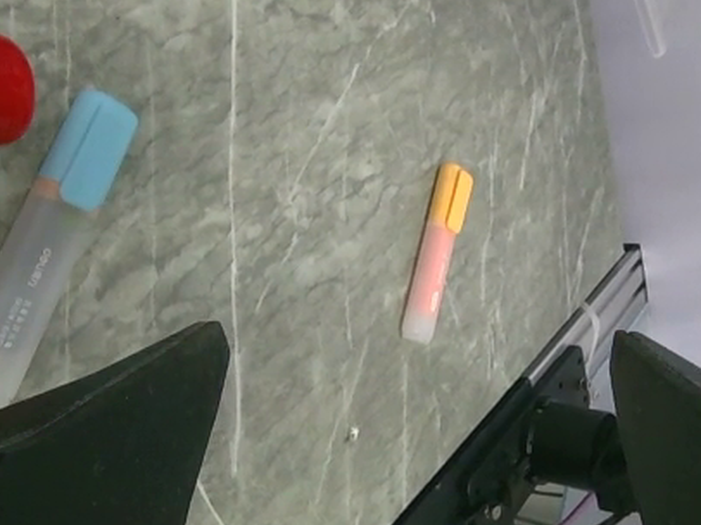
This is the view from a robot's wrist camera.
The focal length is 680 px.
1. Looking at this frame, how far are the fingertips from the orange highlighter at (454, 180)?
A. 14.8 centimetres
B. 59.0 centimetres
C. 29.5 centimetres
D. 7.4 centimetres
C.
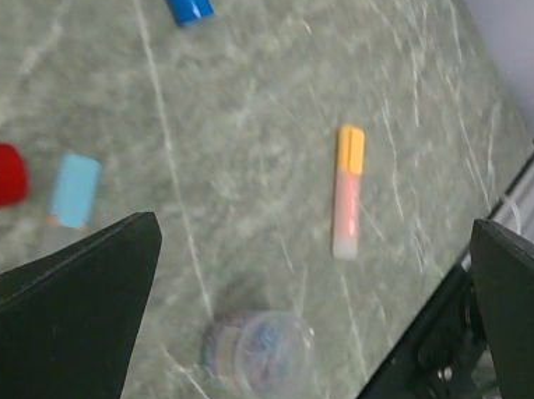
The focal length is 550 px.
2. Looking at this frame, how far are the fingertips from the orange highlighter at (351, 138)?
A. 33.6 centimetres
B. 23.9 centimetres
A.
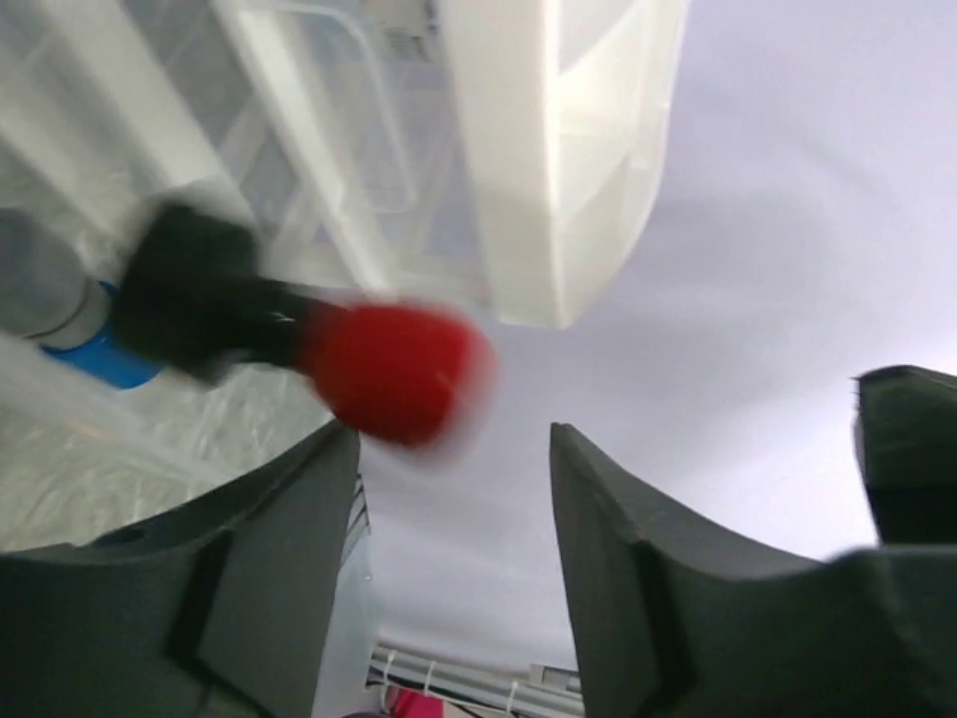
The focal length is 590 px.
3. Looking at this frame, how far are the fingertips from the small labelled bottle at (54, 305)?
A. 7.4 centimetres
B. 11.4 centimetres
B.
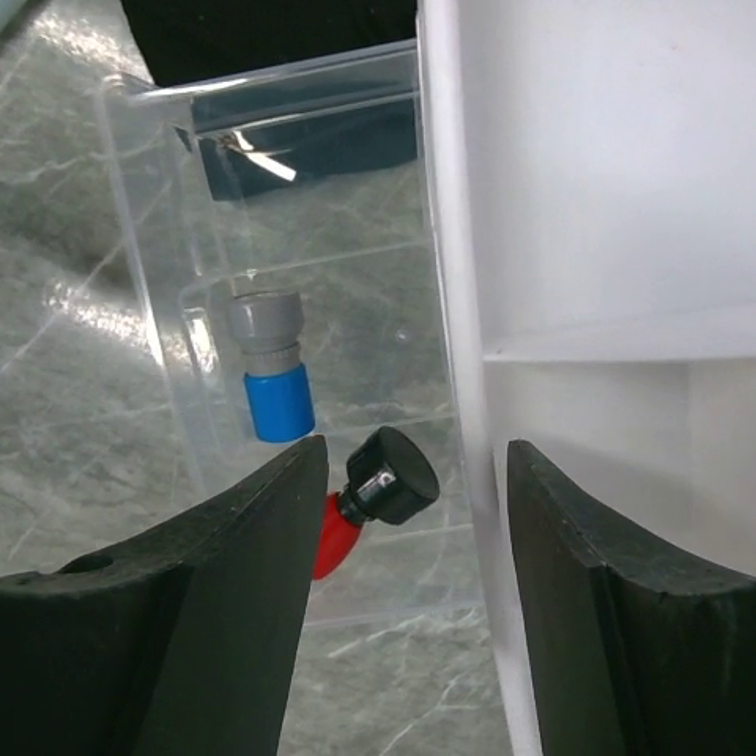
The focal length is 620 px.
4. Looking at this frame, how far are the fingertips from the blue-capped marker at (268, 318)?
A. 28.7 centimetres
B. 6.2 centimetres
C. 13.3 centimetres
C.
